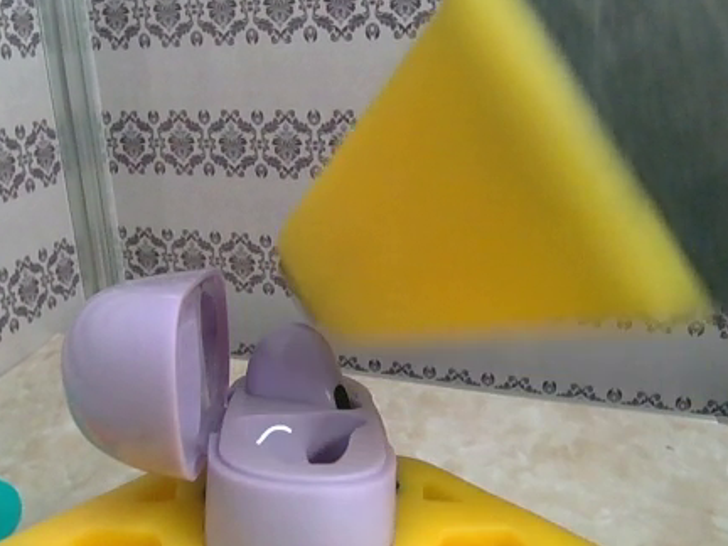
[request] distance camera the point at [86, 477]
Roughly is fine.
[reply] I'd estimate 19 inches.
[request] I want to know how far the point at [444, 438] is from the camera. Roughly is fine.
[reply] That's 22 inches.
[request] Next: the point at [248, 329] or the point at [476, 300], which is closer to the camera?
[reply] It looks like the point at [476, 300] is nearer.
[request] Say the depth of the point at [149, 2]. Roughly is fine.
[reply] It's roughly 25 inches from the lens.
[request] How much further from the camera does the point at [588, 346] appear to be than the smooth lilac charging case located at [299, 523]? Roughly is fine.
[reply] Roughly 24 inches farther from the camera.
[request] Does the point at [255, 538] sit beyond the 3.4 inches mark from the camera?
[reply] Nope
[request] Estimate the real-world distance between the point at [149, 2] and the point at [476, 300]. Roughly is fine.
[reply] Somewhere around 27 inches.
